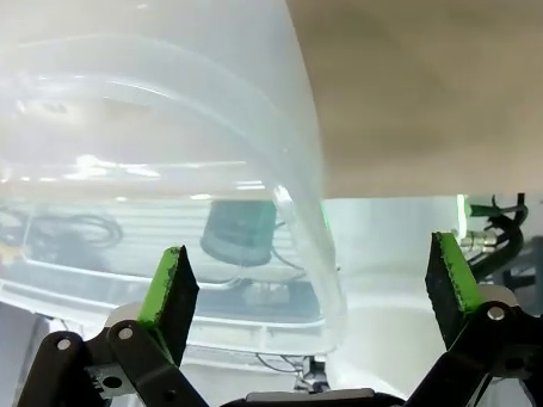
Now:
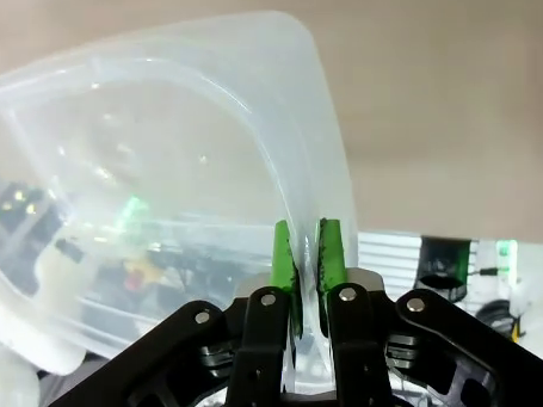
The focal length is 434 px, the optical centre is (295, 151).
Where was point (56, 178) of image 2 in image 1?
out of view
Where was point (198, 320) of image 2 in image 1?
on the gripper
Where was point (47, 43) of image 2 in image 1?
out of view
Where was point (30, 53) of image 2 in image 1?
out of view
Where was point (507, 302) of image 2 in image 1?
hidden
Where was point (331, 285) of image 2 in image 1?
on the gripper
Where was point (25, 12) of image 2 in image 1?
out of view
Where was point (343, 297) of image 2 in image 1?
on the gripper
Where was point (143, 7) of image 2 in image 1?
out of view
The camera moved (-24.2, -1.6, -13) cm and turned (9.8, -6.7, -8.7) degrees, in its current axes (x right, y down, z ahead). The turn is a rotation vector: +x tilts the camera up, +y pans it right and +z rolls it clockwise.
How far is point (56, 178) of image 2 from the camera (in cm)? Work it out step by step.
Same point in image 1: out of view, so can't triangulate
Depth ~ 28.2 cm
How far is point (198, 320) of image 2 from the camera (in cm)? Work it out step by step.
Same point in image 1: it moves with the camera, so can't triangulate
Depth ~ 10.1 cm
